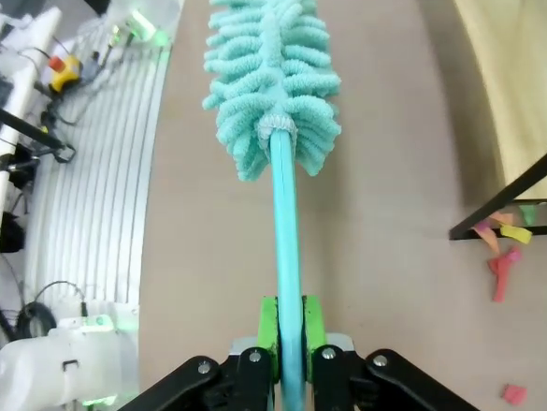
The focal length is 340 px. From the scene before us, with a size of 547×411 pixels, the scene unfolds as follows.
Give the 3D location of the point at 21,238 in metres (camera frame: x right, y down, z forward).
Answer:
(-0.681, 0.083, 0.733)

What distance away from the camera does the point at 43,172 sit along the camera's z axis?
2.407 ft

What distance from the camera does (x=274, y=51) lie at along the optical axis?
0.485 ft

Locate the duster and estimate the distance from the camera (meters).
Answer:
(273, 68), 0.147 meters

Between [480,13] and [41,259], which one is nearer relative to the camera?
[480,13]

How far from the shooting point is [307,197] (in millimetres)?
408

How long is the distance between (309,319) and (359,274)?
0.264m

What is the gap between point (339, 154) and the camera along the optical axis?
0.410 metres

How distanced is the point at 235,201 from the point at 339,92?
0.201 meters

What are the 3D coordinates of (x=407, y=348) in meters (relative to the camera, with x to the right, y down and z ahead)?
(0.151, 0.160, 0.336)

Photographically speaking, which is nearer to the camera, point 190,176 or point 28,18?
point 190,176

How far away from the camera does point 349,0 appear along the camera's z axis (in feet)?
1.526

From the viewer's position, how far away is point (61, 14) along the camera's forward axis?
30.68 inches

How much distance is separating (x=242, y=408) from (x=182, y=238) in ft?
1.228

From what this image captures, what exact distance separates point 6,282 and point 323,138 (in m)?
0.919

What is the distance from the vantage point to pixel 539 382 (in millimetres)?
277

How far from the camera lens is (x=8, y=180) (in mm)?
664

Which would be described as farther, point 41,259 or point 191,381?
point 41,259
